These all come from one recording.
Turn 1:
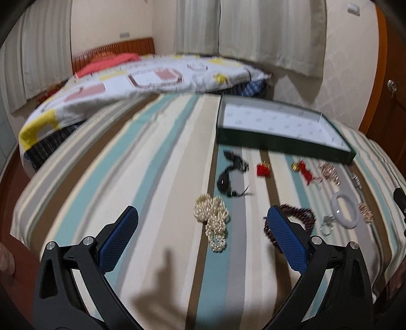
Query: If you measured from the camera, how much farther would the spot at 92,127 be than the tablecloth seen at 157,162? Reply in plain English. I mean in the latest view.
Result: Subtracting the depth of the tablecloth seen at 157,162 from that of the spot at 92,127 gives 0.103 m.
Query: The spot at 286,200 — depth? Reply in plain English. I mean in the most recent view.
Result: The depth of the spot at 286,200 is 0.190 m.
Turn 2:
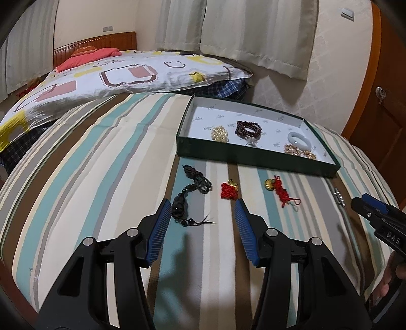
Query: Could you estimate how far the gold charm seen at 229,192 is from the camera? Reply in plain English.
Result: The camera is separated from the gold charm seen at 229,192 by 0.191 m.
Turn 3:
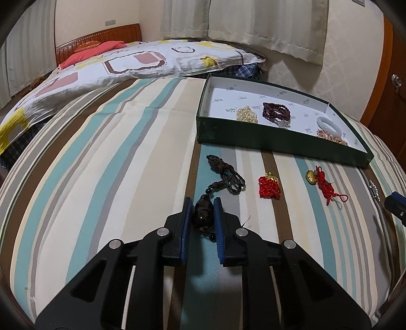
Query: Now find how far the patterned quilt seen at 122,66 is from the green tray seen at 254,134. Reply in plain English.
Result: From the green tray seen at 254,134 to the patterned quilt seen at 122,66 it is 0.575 m.
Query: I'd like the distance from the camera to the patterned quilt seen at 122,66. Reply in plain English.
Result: Measured from the camera, the patterned quilt seen at 122,66 is 0.455 m away.
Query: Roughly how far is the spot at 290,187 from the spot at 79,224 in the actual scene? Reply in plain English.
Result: The estimated distance from the spot at 79,224 to the spot at 290,187 is 0.215 m.
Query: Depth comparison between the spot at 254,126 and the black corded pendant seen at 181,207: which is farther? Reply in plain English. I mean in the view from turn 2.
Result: Comparing how far the spot at 254,126 and the black corded pendant seen at 181,207 are from the camera, the farther is the spot at 254,126.
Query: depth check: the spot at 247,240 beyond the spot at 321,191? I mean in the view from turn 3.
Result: no
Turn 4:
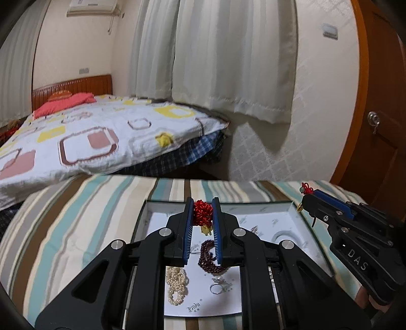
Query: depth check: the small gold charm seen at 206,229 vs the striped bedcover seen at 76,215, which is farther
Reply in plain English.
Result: Of the small gold charm seen at 206,229 and the striped bedcover seen at 76,215, the more distant from the viewpoint is the striped bedcover.
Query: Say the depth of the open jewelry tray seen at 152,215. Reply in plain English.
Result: The distance between the camera and the open jewelry tray seen at 152,215 comes out to 0.290 m.
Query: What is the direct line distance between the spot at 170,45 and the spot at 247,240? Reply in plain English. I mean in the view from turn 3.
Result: The vector from the spot at 170,45 to the spot at 247,240 has a length of 0.976 m.
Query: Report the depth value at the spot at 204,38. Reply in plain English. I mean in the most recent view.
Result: The spot at 204,38 is at a depth of 0.719 m.
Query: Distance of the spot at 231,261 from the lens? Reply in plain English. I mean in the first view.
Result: From the look of it, the spot at 231,261 is 0.134 m from the camera.
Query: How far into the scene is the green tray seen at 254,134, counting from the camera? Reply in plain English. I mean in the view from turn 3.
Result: The green tray seen at 254,134 appears at a camera distance of 0.169 m.
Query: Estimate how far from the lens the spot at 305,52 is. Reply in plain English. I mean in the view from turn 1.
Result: Looking through the camera, the spot at 305,52 is about 0.569 m away.
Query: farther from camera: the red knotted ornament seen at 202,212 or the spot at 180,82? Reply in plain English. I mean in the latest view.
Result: As for the red knotted ornament seen at 202,212 and the spot at 180,82, the farther away is the spot at 180,82.
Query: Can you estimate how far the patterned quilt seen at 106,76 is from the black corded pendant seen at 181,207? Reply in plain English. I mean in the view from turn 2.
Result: The 3D distance between the black corded pendant seen at 181,207 and the patterned quilt seen at 106,76 comes to 0.668 m.
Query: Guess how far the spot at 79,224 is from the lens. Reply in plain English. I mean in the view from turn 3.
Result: In camera coordinates, the spot at 79,224 has a depth of 0.102 m.
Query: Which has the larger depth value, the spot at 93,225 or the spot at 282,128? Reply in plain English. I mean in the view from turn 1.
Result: For the spot at 93,225 versus the spot at 282,128, the deeper object is the spot at 282,128.
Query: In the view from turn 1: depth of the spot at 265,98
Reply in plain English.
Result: Looking through the camera, the spot at 265,98 is about 1.064 m away.
